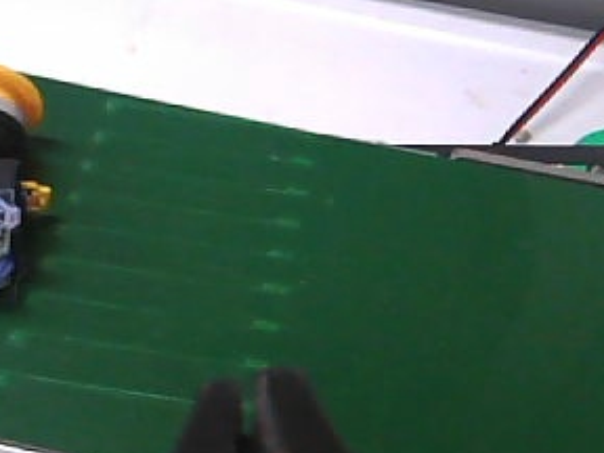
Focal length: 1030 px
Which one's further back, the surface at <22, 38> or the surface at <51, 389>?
The surface at <22, 38>, by depth.
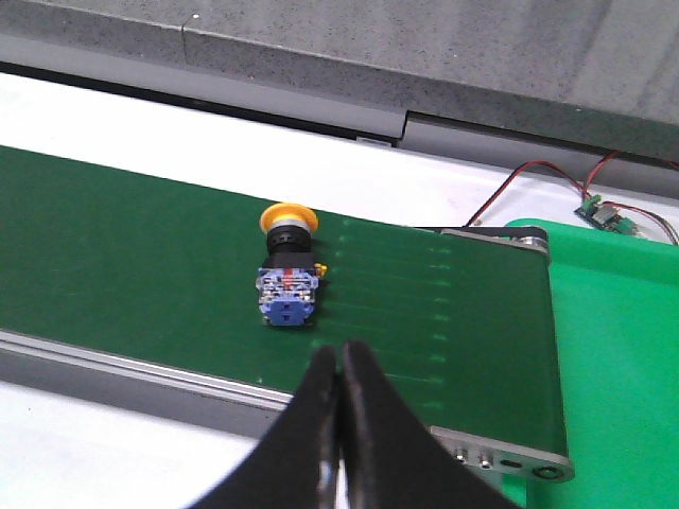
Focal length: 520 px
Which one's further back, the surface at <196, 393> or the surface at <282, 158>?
The surface at <282, 158>, by depth.
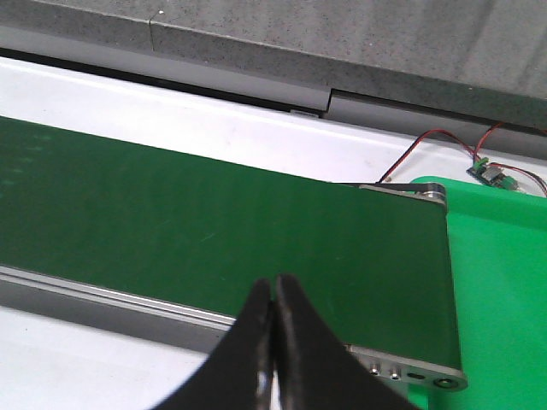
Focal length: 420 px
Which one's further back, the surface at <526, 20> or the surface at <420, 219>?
The surface at <526, 20>, by depth.
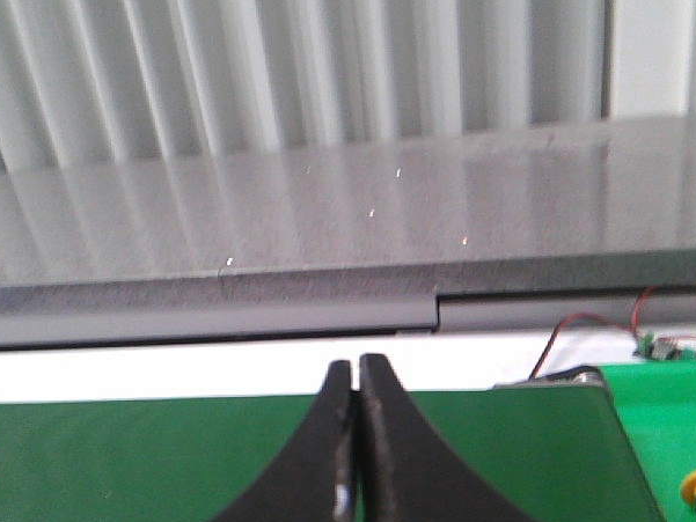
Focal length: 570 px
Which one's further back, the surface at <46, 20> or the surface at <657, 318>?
The surface at <46, 20>, by depth.
